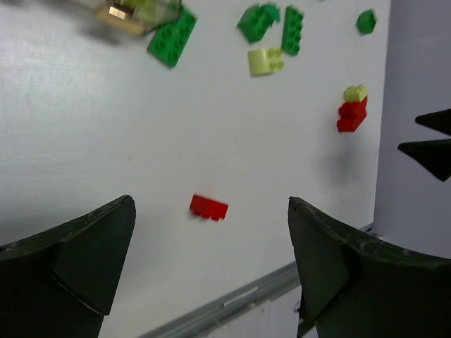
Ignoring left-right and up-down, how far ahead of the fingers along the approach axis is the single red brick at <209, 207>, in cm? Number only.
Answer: 8.7
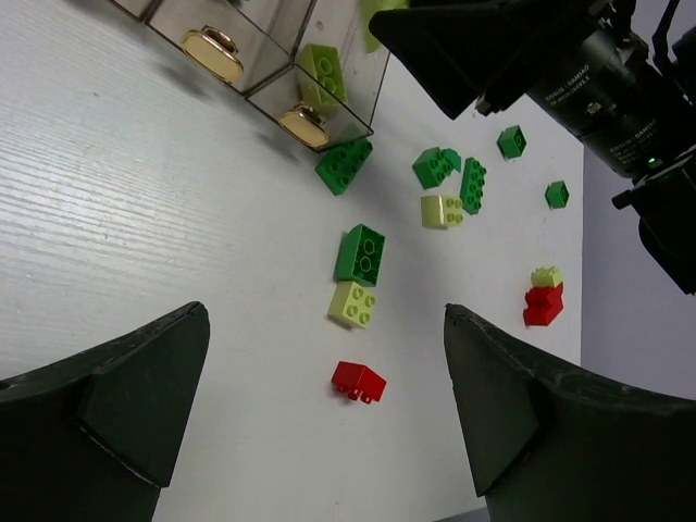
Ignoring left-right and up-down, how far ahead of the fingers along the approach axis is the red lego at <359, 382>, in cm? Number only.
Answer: 6.4
